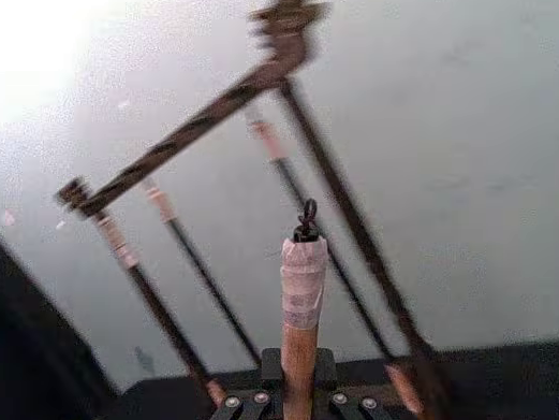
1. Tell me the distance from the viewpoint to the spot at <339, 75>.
40.1 centimeters.
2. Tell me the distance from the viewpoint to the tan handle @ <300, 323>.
13.4 centimeters.
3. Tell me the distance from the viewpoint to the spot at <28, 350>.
92.3 centimeters.
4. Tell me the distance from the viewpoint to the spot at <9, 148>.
75.8 centimeters.
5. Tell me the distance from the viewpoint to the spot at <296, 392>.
14.3 centimeters.
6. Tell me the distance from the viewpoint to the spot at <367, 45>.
37.8 centimeters.
